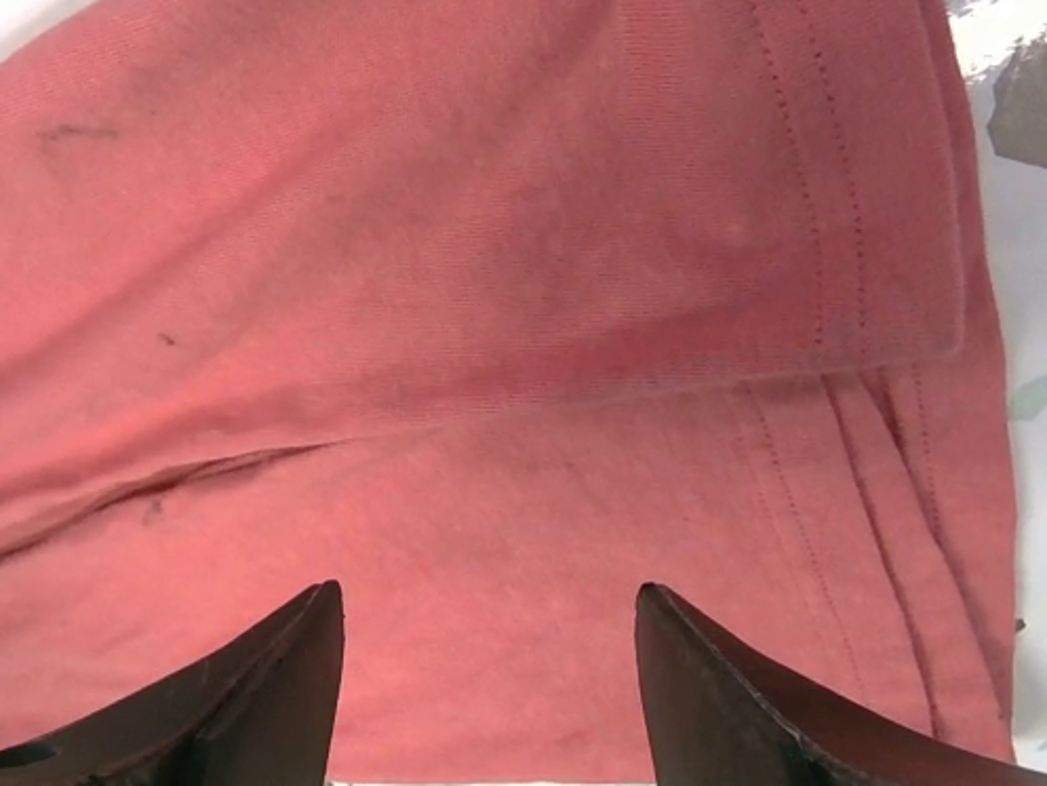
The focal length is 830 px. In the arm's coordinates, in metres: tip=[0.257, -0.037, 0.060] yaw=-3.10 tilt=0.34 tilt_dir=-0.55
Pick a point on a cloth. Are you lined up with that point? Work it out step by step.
Cloth: pixel (508, 304)
Spot straight below the gripper: (556, 436)
Error right in the image: about -0.012 m
Error up in the image: about 0.033 m
Image right, in the arm's axes = (cos(yaw), sin(yaw)) = (cos(-3.10), sin(-3.10)) = (-0.999, -0.042)
Image up, in the arm's axes = (-sin(yaw), cos(yaw)) = (0.042, -0.999)
Move = error right * image right + error up * image up = -0.012 * (-0.999, -0.042) + 0.033 * (0.042, -0.999) = (0.013, -0.032) m
New position = tip + move = (0.257, -0.037) + (0.013, -0.032) = (0.270, -0.069) m
Distance to move = sqrt(0.013^2 + (-0.032)^2) = 0.035 m
Lined up (within 0.02 m)? 0.035 >= 0.02, so no
